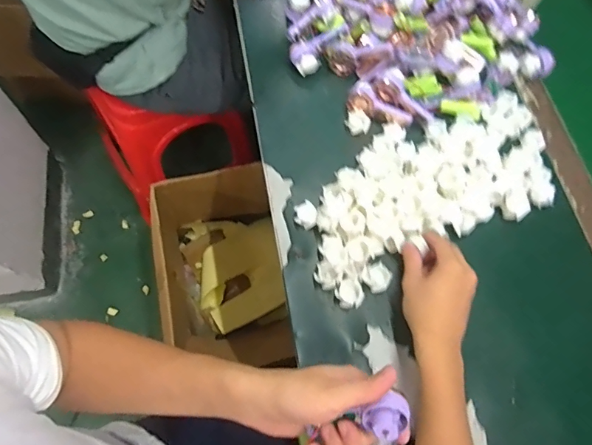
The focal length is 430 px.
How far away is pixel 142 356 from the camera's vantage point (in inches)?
16.35

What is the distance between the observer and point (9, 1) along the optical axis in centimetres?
118.3

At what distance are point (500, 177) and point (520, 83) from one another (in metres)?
0.192

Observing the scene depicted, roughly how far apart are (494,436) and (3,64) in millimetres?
1548

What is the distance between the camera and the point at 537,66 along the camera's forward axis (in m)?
0.638

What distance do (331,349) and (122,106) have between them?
2.354 ft

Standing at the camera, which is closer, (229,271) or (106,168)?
(229,271)

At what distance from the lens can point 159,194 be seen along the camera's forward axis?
3.127 feet

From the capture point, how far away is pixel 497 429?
0.466m

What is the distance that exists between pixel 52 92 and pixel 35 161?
300 mm

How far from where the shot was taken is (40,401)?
0.325 m

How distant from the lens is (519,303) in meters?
0.509

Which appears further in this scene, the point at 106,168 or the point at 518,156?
the point at 106,168

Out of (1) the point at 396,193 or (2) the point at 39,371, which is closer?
(2) the point at 39,371

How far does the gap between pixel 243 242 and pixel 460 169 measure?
2.364 ft

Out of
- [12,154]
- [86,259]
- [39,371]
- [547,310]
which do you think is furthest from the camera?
[86,259]

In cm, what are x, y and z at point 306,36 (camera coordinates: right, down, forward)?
(1.6, -28.2, 65.7)

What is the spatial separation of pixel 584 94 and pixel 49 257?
1.499m

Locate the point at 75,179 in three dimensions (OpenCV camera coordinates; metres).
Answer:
(-0.717, -0.141, 1.406)

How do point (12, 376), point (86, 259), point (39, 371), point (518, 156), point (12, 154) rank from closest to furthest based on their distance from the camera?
point (12, 376)
point (39, 371)
point (518, 156)
point (12, 154)
point (86, 259)

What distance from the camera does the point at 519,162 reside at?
1.892 feet

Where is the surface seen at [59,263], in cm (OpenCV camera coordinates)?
(-70.9, 12.3, 129.6)

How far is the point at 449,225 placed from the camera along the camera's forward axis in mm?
534
